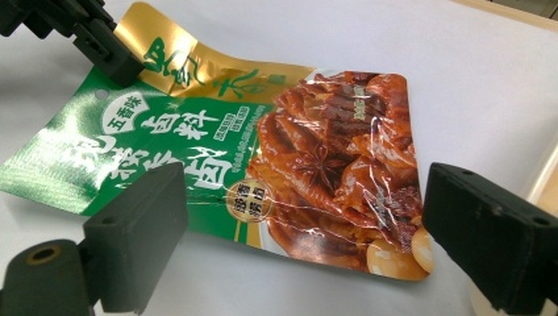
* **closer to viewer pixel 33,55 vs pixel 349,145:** pixel 349,145
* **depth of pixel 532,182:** 0.17m
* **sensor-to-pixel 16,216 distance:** 0.16m
